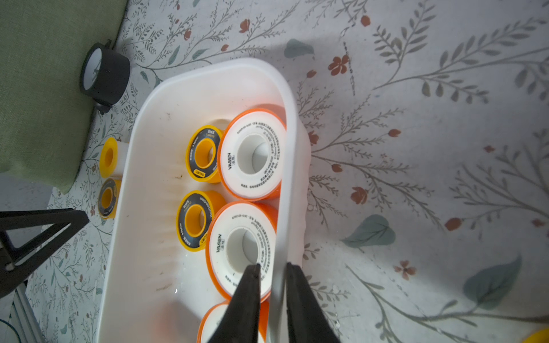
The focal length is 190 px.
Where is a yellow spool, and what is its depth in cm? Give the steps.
Location: (201, 163)
Opposite edges: (202, 181), (204, 125)
Size in the image = √((204 − 202)² + (181 − 125)²) = 56 px
True size ≈ 5.1 cm
Distance from the camera = focal length × true size ÷ size in the image = 190 × 5.1 ÷ 56 = 17.3 cm
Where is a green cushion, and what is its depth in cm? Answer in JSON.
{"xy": [50, 31], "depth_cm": 30.3}
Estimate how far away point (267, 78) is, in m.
0.12
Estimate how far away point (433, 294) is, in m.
0.11
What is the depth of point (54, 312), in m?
0.36
